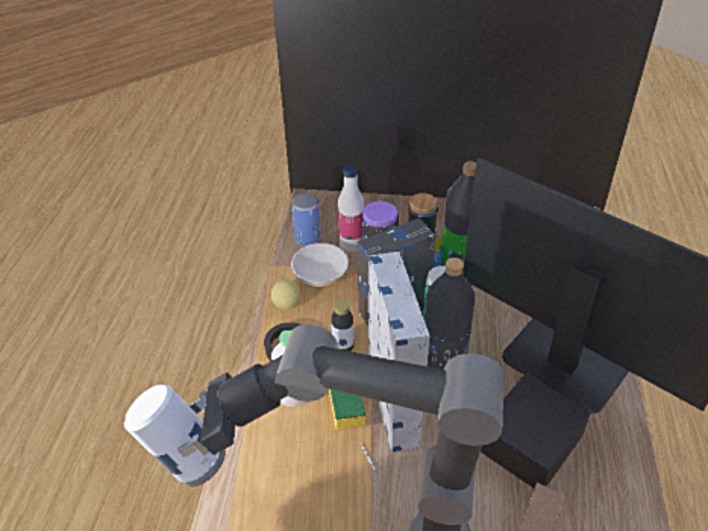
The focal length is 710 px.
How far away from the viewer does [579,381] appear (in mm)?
1436

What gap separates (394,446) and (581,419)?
33.9 centimetres

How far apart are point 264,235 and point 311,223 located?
1.26 m

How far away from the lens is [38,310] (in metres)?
2.64

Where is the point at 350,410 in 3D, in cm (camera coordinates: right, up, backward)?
(-0.6, -27.4, -135.4)

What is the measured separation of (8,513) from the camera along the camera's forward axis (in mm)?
2067

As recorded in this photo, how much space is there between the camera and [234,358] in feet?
8.09

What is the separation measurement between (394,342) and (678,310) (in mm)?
496

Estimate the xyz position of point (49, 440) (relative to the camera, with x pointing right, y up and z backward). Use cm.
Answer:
(-96.4, -55.3, -224.0)

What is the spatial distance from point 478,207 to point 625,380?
46.1 centimetres

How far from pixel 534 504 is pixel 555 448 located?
0.341 feet

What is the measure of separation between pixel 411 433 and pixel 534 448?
0.705ft

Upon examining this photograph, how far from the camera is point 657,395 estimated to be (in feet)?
7.67

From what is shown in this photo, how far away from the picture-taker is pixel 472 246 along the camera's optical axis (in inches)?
57.98

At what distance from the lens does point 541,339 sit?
1516 millimetres

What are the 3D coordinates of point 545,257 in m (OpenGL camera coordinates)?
(0.363, 0.016, -1.353)

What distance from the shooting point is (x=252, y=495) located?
1276 mm

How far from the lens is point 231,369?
2.43 meters
